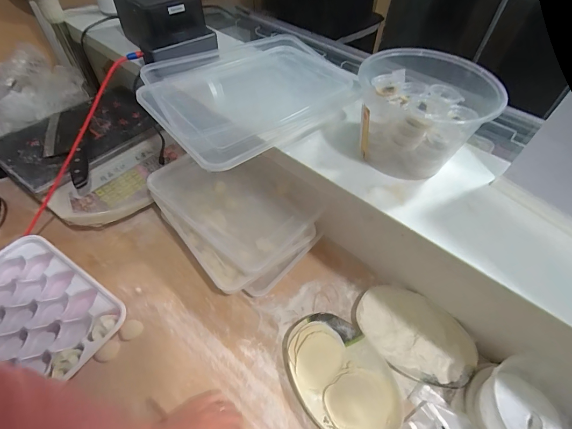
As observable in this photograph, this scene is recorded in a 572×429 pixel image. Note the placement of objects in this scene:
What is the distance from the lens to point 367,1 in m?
1.318

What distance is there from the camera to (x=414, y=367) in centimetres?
49.9

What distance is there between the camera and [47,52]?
732 mm

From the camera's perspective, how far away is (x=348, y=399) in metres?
0.456

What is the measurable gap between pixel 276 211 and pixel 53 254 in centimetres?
42.0

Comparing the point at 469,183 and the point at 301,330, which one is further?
the point at 301,330

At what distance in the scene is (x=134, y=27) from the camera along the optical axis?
59.3 centimetres

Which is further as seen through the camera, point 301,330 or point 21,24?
point 21,24

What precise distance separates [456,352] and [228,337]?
38.2 cm

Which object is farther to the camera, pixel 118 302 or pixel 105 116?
pixel 105 116

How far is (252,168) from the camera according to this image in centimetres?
65.0

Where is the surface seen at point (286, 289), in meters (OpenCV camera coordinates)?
(0.001, 0.142, 0.589)

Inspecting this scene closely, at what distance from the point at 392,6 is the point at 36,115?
1.941m

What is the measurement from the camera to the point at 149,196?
0.638 metres

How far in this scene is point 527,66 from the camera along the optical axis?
157.2 centimetres

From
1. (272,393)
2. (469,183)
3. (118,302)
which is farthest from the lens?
(118,302)

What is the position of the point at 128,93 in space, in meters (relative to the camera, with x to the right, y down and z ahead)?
(-0.397, -0.305, 0.782)

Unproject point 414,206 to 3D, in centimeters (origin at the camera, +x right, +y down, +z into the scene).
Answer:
(15.9, -1.0, 38.3)

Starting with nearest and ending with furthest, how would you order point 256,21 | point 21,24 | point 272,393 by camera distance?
point 272,393 < point 21,24 < point 256,21

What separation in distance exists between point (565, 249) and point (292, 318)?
1.297 feet

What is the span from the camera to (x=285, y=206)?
60.0 centimetres

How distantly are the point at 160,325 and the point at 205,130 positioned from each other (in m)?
0.347

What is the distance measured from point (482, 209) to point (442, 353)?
26.9 centimetres
